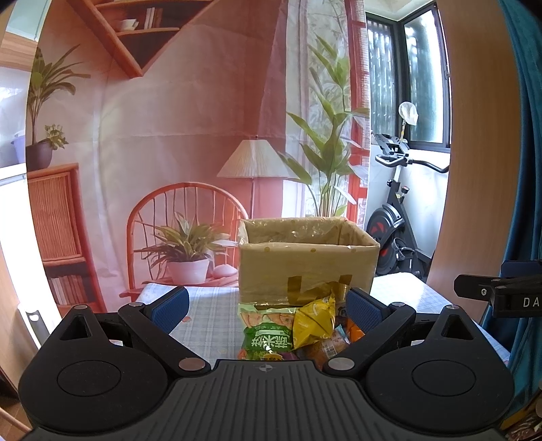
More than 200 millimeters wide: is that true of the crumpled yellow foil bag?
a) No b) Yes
a
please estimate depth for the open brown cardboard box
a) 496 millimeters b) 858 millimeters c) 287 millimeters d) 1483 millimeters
a
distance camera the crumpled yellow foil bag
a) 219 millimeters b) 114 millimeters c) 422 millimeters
c
